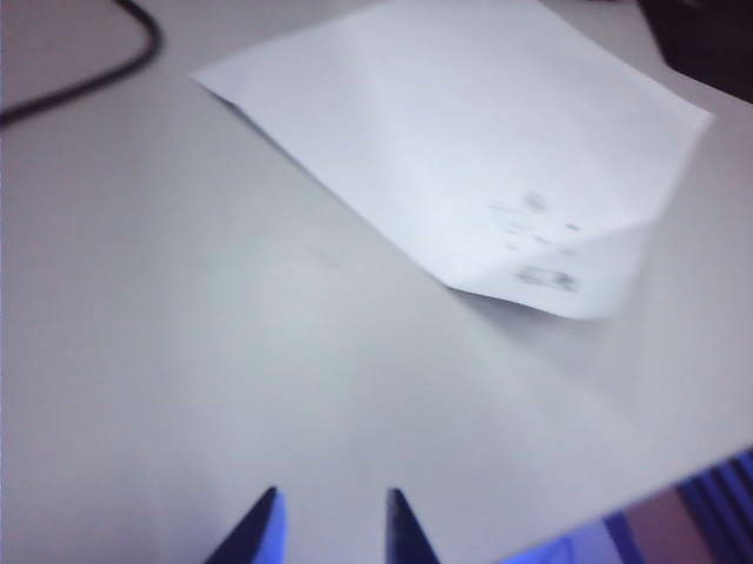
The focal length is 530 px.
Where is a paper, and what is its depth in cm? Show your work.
Location: (471, 154)
Edges: (313, 26), (644, 243)
Apparent span = √((644 - 313)² + (243 - 26)²) = 396 px
Actual span ≈ 21.1 cm
Depth = focal length × actual span / apparent span = 530 × 21.1 / 396 = 28.2 cm
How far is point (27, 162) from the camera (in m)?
0.184
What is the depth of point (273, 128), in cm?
23.5
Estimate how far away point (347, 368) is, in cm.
18.2
